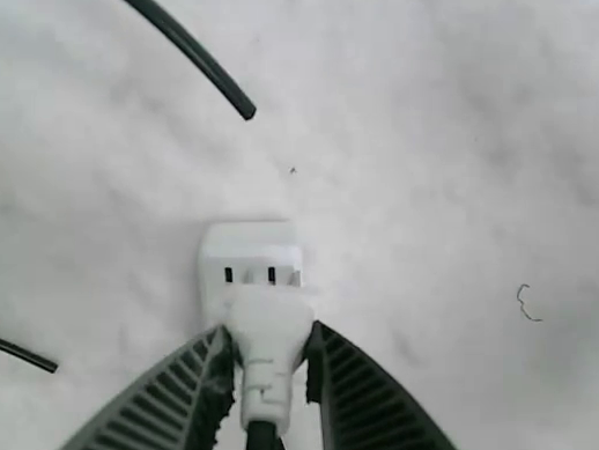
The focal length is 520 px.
- Which is further into the scene, pixel <293, 134> or the white two-prong plug at <267, 338>?
= pixel <293, 134>
- Tell me the depth offset from pixel <490, 120> to pixel <570, 366>. Give it in inches.
= 1.4
- What's the depth to the small white outlet socket at <251, 251>? Give it in inches.
= 6.3
- I'd like to know the distance between pixel <293, 134> and the white two-prong plug at <267, 338>. Give it in inches.
= 2.3
- How far does pixel <156, 177> lie from the point of view of this shot? Give it in inches.
= 6.0
- Find the depth of pixel <133, 242>. Give it in inches.
= 6.3
- What distance is there between the small white outlet socket at <251, 251> and pixel <556, 193>? Give it in inches.
= 3.5
- Give the depth of pixel <532, 300> relative to the camera. Give it in inches.
= 6.8
